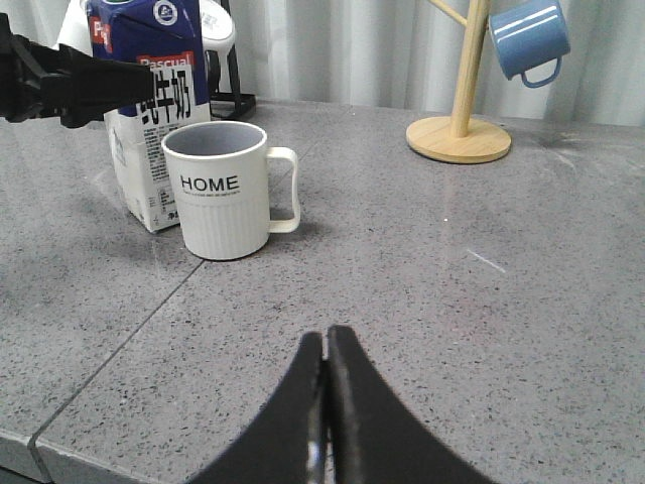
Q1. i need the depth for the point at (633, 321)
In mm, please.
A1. 350 mm

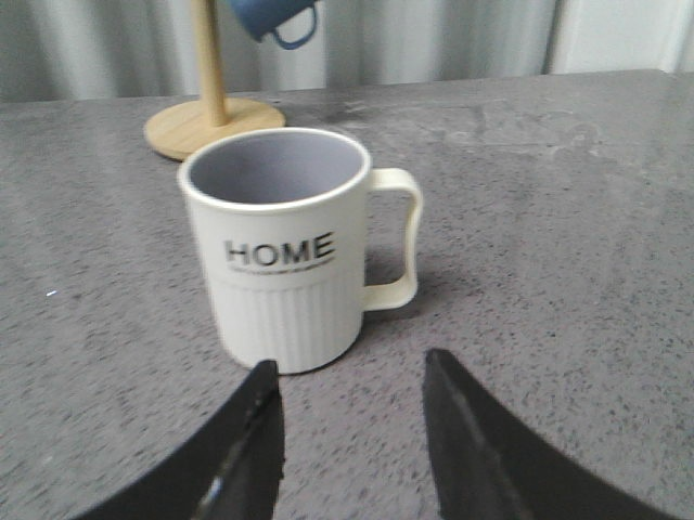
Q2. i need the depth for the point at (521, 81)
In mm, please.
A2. 629 mm

